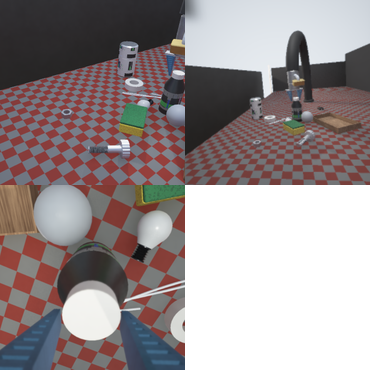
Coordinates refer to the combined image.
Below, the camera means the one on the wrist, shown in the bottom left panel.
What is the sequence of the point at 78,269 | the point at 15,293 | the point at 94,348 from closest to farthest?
the point at 78,269, the point at 15,293, the point at 94,348

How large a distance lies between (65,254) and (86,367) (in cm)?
19.1

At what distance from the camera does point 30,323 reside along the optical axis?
224 millimetres

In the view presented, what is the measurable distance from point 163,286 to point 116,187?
13.4cm

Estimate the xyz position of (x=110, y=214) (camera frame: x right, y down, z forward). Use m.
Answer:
(0.020, -0.073, 0.175)

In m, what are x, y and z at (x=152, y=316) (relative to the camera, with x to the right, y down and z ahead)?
(0.085, 0.055, 0.217)

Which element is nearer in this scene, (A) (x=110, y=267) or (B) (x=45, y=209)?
(A) (x=110, y=267)

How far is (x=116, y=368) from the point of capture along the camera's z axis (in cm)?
24.9

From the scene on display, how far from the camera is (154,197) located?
0.457 ft

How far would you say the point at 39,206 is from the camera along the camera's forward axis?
12.6 cm

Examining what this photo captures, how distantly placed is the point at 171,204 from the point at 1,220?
0.645 feet

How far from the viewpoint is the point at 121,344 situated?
0.23 m

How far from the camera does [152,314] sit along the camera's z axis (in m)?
0.22

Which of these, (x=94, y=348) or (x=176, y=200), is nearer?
(x=176, y=200)

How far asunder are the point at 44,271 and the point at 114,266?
0.12 m

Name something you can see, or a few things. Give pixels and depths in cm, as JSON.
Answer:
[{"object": "bottle", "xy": [92, 296], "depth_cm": 7.4}, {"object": "ball", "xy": [63, 214], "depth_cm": 12.3}, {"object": "bulb", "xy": [151, 232], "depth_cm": 15.0}]

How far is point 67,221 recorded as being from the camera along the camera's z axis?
125 mm

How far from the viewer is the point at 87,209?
0.14 meters
